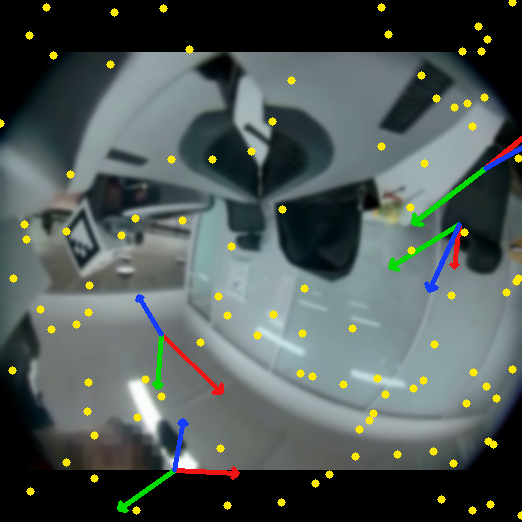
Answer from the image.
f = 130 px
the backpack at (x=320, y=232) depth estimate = 34.5 cm
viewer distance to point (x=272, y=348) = 114.8 cm
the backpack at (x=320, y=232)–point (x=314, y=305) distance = 78.7 cm
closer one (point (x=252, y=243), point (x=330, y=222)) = point (x=330, y=222)
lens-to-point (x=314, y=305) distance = 94.4 cm
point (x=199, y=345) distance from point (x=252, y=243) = 219.6 cm
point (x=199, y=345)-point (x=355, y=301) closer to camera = point (x=355, y=301)
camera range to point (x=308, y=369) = 90.0 cm
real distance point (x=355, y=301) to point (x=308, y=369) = 75.5 cm
